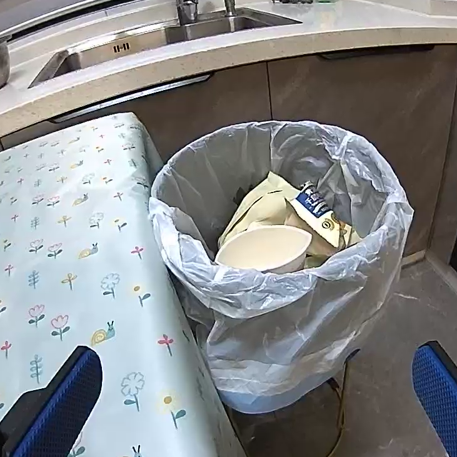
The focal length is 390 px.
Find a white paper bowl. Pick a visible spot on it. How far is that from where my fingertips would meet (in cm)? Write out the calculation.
Where the fingertips would meet: pixel (261, 349), depth ≈ 12.9 cm
White paper bowl: pixel (271, 249), depth ≈ 33.3 cm
Forward = object depth - fingertip depth = 33.3 - 12.9 = 20.4 cm
Right of the fingertips ≈ 1.1 cm
Down from the fingertips ≈ -3.1 cm
Distance = √(forward² + right² + down²) = √(20.4² + 1.1² + (-3.1)²) = 20.7 cm
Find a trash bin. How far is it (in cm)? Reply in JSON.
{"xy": [274, 336], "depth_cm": 31.4}
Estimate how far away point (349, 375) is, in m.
0.973
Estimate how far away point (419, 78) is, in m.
0.773
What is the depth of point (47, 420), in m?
0.074
